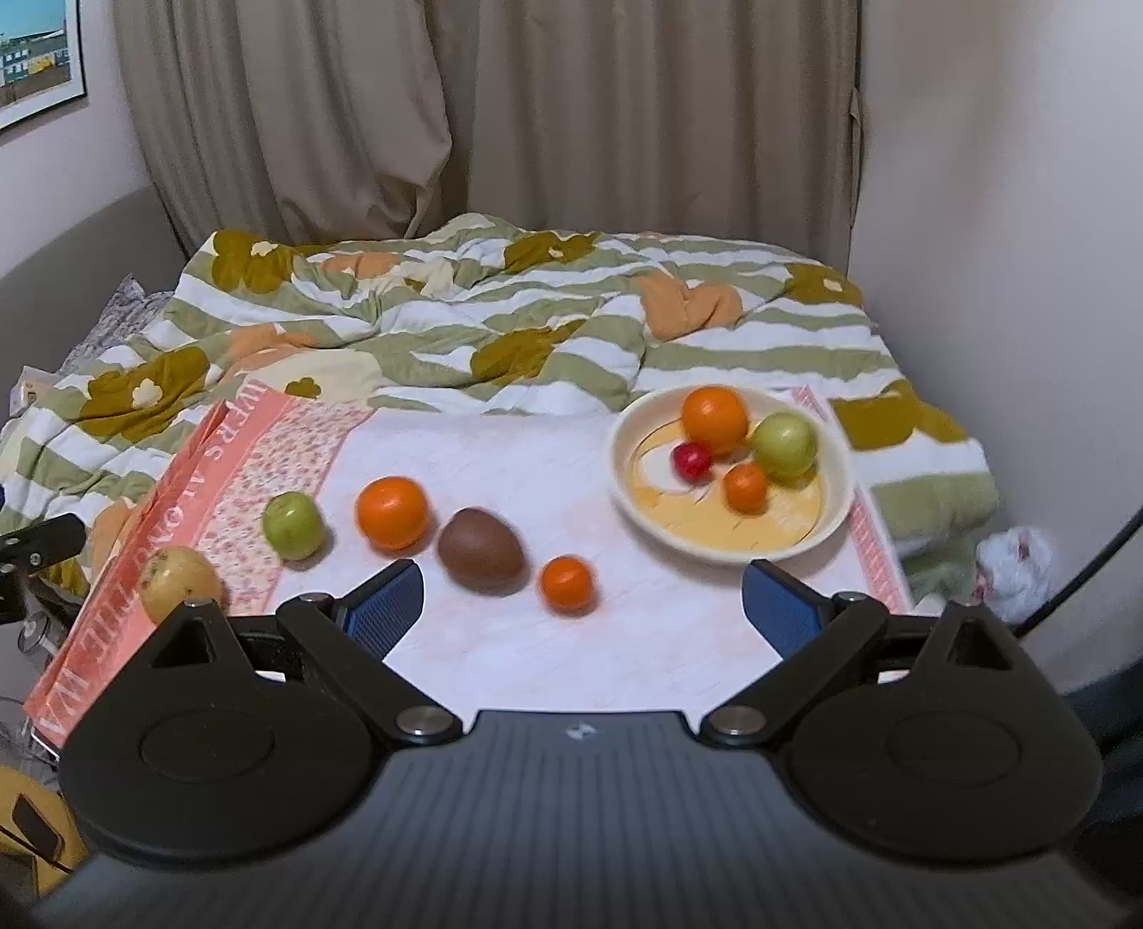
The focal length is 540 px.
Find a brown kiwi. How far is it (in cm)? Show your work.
Pixel: (479, 549)
Edges: (449, 520), (516, 591)
Span in the image = sqrt((516 - 449)^2 + (591 - 520)^2) = 98 px
Physical span: about 6.8 cm
Distance from the camera = focal length * physical span / span in the image = 540 * 6.8 / 98 = 37.5 cm
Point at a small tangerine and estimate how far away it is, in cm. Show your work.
Pixel: (566, 583)
Edges: (540, 591), (595, 582)
Span in the image = sqrt((595 - 540)^2 + (591 - 582)^2) = 56 px
Physical span: about 3.6 cm
Distance from the camera = focal length * physical span / span in the image = 540 * 3.6 / 56 = 34.7 cm
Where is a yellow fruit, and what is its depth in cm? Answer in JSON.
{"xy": [179, 583], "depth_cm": 29.5}
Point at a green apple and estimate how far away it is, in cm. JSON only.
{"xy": [293, 524], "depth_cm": 35.4}
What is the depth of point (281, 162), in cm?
118.9
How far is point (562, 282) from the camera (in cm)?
111.0
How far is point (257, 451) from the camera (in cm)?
47.7
